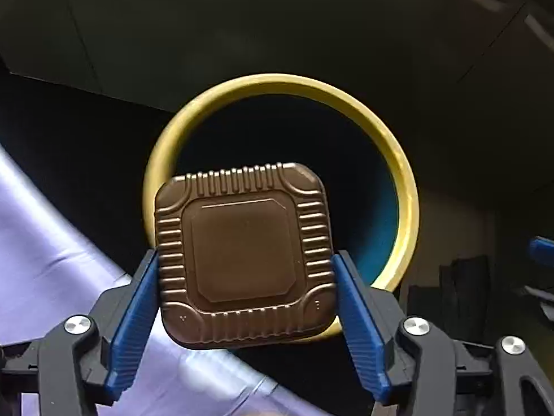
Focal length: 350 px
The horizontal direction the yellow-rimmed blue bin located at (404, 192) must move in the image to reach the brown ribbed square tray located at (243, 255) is left.
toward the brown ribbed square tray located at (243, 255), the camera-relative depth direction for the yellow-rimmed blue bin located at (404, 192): closer
